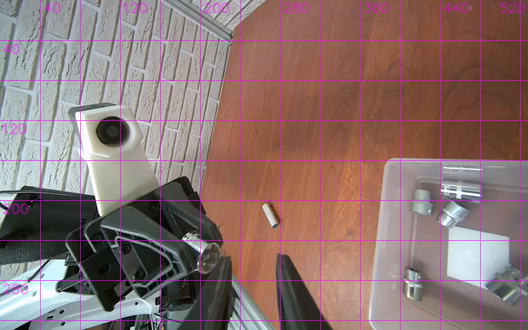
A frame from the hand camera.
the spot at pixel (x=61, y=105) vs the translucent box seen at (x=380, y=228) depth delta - 37.0 cm
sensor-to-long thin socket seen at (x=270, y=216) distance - 36.8 cm
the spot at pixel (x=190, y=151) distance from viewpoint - 74.7 cm
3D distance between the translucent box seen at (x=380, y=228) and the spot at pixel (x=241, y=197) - 34.9 cm
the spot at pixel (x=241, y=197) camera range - 48.4 cm
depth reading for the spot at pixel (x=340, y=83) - 30.3 cm
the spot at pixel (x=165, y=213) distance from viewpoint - 16.7 cm
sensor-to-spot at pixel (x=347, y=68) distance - 29.6 cm
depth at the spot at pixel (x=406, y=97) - 23.0 cm
